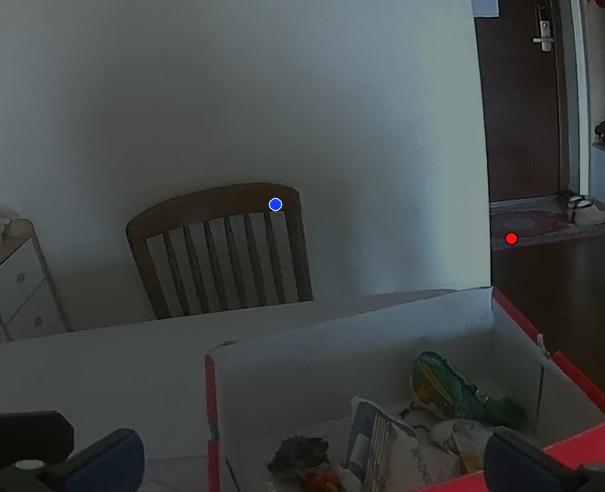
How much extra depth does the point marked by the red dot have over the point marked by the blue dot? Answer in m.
1.32 m

